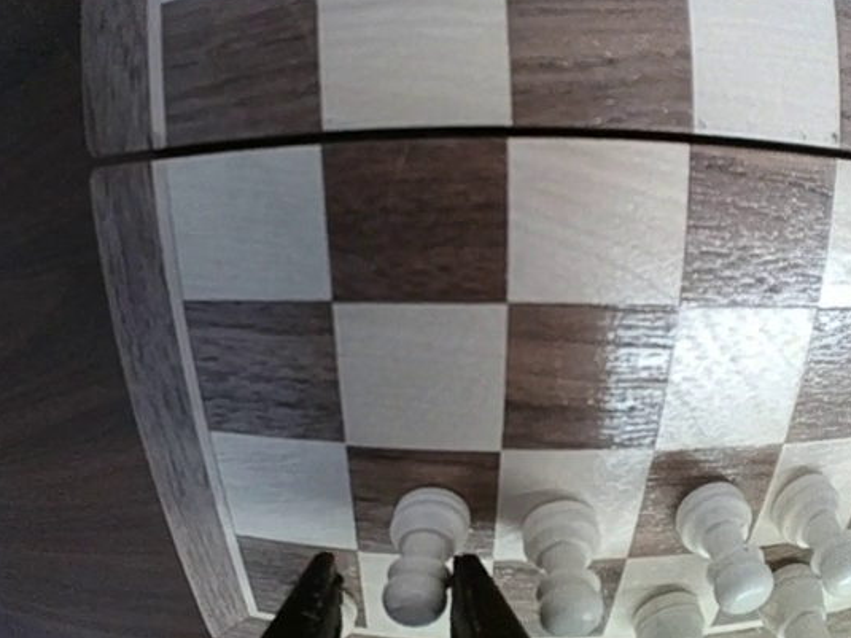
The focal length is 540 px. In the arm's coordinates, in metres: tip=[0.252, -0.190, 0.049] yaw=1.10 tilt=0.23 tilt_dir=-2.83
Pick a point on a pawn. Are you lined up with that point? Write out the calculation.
Pawn: pixel (714, 514)
Spot straight below the gripper: (397, 577)
Error right in the picture ~ 0.063 m
Error up in the picture ~ 0.012 m
Picture right, in the arm's axes = (cos(yaw), sin(yaw)) = (cos(1.10), sin(1.10)) = (0.454, 0.891)
Picture up, in the arm's axes = (-sin(yaw), cos(yaw)) = (-0.891, 0.454)
Move = error right * picture right + error up * picture up = 0.063 * (0.454, 0.891) + 0.012 * (-0.891, 0.454) = (0.018, 0.062) m
New position = tip + move = (0.252, -0.190) + (0.018, 0.062) = (0.270, -0.128) m
Distance to move = sqrt(0.018**2 + 0.062**2) = 0.065 m
Lined up (within 0.02 m)? 0.065 >= 0.02, so no
